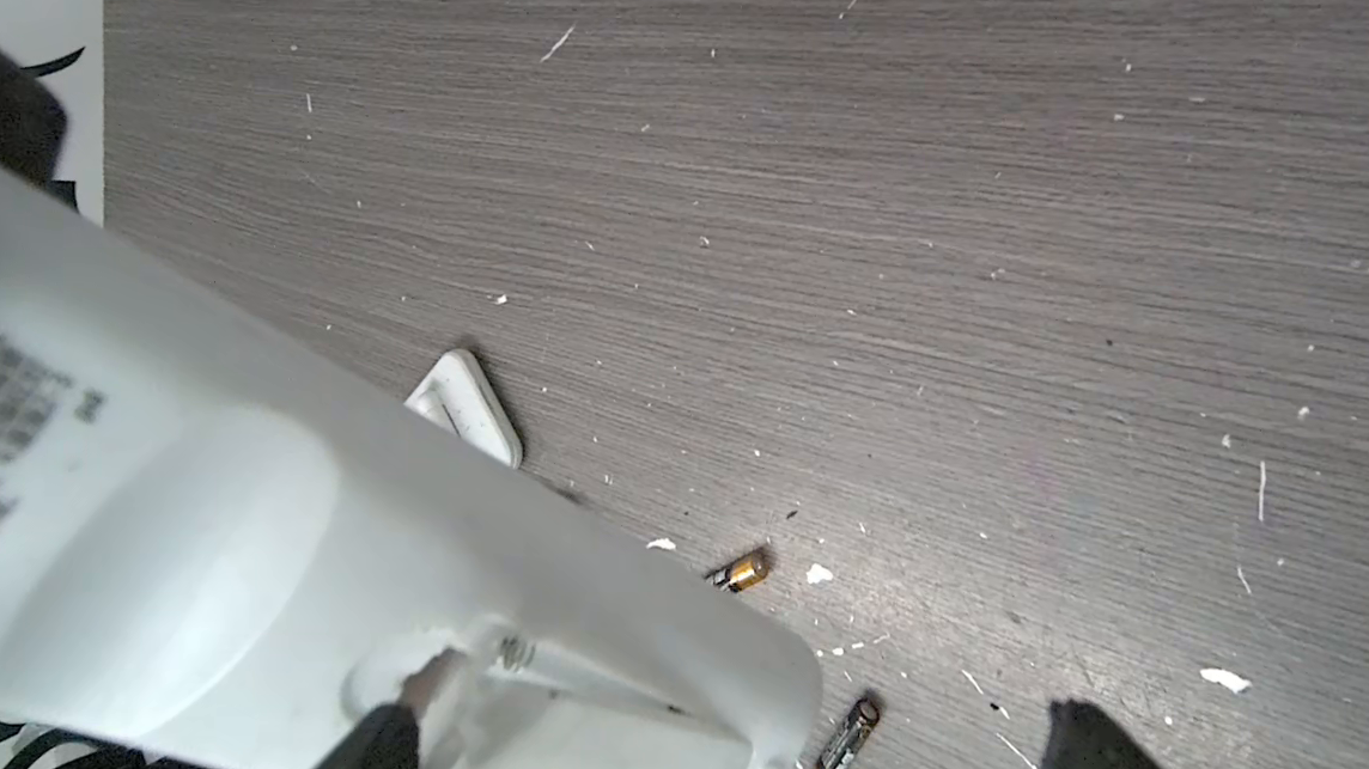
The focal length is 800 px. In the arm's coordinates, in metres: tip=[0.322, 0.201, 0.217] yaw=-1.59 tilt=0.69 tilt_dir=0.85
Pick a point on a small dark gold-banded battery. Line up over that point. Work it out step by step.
Small dark gold-banded battery: at (866, 712)
Where the gripper would land: (1056, 423)
Error right in the picture ≈ -0.065 m
Error up in the picture ≈ -0.109 m
Picture right, in the arm's axes = (cos(yaw), sin(yaw)) = (cos(-1.59), sin(-1.59)) = (-0.019, -1.000)
Picture up, in the arm's axes = (-sin(yaw), cos(yaw)) = (1.000, -0.019)
Move = error right * picture right + error up * picture up = -0.065 * (-0.019, -1.000) + (-0.109) * (1.000, -0.019) = (-0.108, 0.067) m
Target = tip + move = (0.322, 0.201) + (-0.108, 0.067) = (0.214, 0.268) m
Distance to move = sqrt((-0.108)^2 + 0.067^2) = 0.127 m
Lined up already (within 0.02 m)? 0.127 >= 0.02, so no
